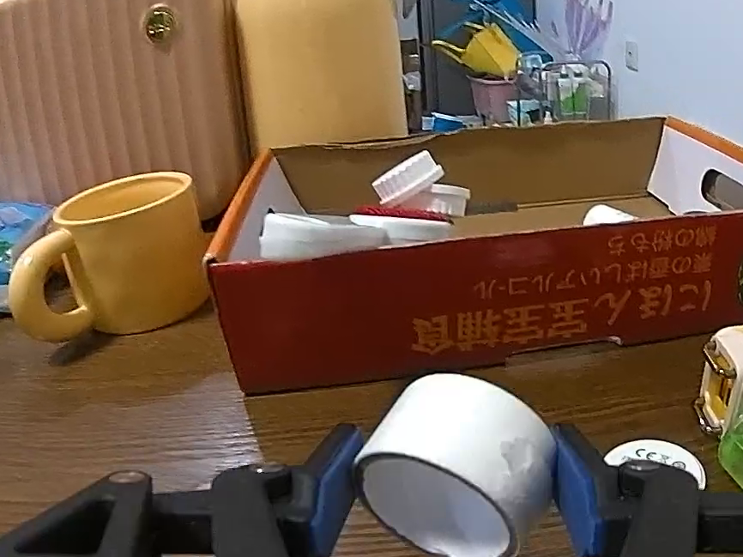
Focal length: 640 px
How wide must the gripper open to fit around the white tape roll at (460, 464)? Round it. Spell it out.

Four centimetres

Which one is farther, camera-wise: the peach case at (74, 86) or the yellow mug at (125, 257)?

The peach case

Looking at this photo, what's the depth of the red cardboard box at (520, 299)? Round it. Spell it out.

Twenty-nine centimetres

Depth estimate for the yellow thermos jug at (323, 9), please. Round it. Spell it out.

Forty-six centimetres

